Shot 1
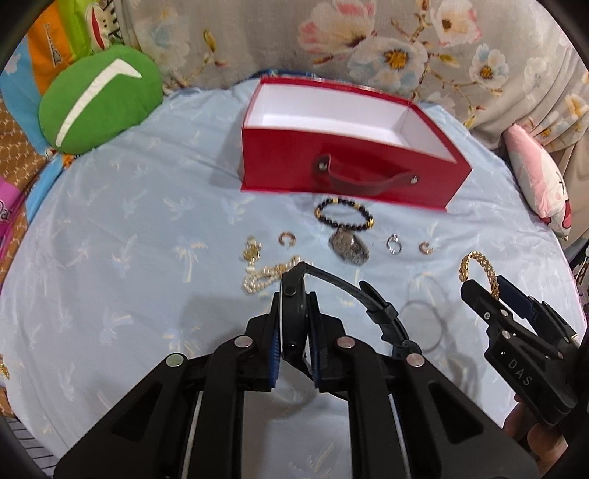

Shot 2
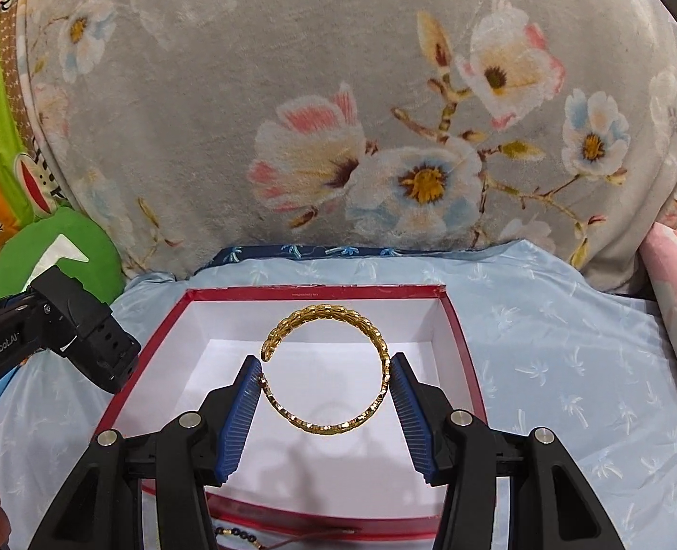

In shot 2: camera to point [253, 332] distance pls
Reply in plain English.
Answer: From where the picture was taken, point [253, 332] is about 15 in away.
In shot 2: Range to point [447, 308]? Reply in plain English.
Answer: Point [447, 308] is at a depth of 12 in.
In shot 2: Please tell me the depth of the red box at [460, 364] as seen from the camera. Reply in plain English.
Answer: The camera is separated from the red box at [460, 364] by 10 in.
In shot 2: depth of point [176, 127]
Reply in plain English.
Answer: The photo places point [176, 127] at a depth of 14 in.
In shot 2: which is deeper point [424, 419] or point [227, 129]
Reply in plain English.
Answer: Comparing point [424, 419] with point [227, 129], the object at greater depth is point [227, 129].
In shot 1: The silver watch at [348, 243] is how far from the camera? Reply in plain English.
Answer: The photo places the silver watch at [348, 243] at a depth of 9 in.
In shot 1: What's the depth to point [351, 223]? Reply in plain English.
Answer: The range from the camera to point [351, 223] is 11 in.
